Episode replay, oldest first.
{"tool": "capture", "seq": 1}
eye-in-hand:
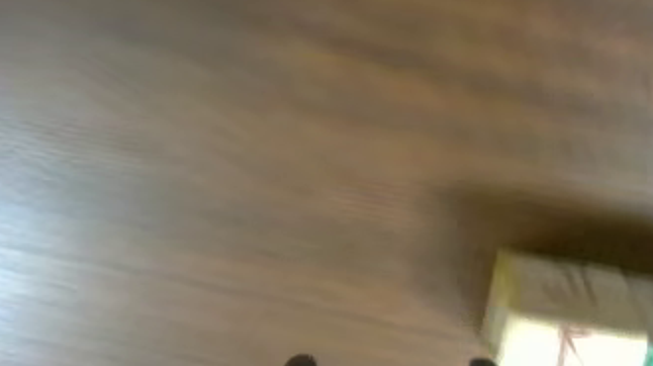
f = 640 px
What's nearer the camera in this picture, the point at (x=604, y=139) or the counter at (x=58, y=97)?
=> the point at (x=604, y=139)
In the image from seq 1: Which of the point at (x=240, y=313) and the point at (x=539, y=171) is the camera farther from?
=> the point at (x=240, y=313)
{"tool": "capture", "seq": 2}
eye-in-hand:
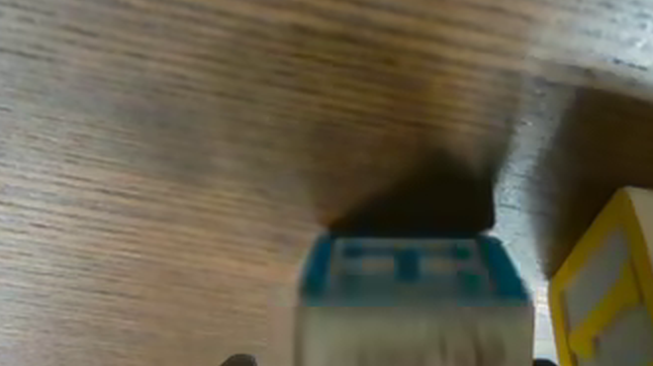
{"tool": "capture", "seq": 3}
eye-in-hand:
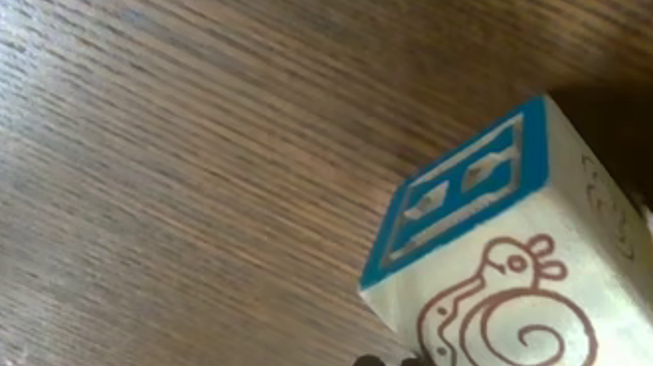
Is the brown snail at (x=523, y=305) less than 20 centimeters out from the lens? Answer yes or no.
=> yes
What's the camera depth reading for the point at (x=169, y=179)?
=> 12.2 centimeters
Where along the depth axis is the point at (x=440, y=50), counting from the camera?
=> 9.4 centimeters
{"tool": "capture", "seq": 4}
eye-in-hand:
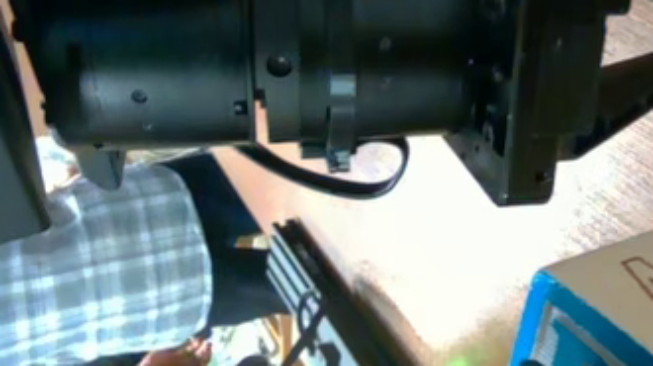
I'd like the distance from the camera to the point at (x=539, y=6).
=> 13.2 centimeters
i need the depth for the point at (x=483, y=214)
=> 33.9 centimeters
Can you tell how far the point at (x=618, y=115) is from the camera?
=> 17.8 centimeters
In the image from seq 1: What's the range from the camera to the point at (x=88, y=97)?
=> 17.6 centimeters
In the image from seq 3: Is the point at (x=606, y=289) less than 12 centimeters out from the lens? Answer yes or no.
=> yes
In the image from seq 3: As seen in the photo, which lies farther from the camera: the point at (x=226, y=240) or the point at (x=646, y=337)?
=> the point at (x=226, y=240)
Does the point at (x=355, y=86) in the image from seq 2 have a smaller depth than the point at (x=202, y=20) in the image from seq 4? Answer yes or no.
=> yes
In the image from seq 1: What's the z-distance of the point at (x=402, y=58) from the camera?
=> 15.5 centimeters
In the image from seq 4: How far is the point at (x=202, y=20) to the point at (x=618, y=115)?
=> 11.8 centimeters
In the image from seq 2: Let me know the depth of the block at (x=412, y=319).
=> 7.8 centimeters
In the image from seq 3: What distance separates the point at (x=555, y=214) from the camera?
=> 7.1 centimeters
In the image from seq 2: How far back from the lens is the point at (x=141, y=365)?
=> 14.7 centimeters
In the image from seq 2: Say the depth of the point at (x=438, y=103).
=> 8.5 centimeters
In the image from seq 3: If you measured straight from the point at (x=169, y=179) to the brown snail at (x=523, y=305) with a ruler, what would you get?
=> 7.1 centimeters
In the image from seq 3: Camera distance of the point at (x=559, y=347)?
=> 7.8 centimeters
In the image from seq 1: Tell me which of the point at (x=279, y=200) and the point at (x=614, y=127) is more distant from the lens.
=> the point at (x=279, y=200)
